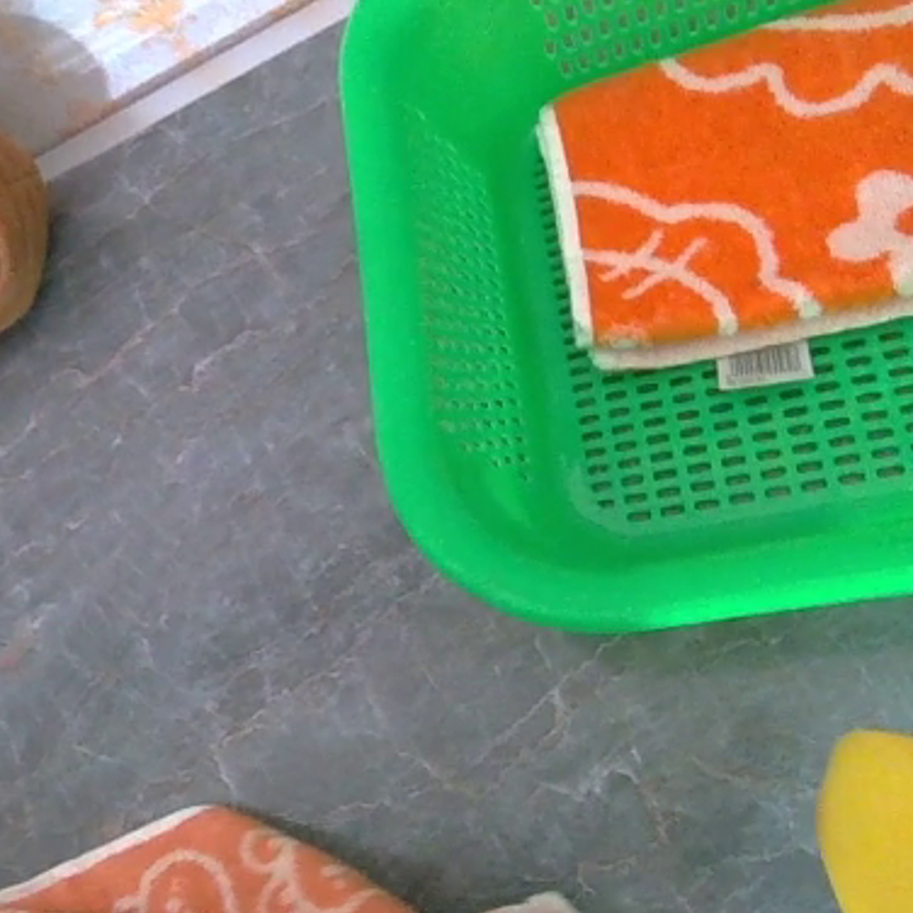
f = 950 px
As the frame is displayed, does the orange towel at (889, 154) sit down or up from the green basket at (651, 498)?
Up.
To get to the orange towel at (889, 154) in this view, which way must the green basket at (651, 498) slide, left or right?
Right.
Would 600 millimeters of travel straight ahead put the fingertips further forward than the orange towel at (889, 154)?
Yes.
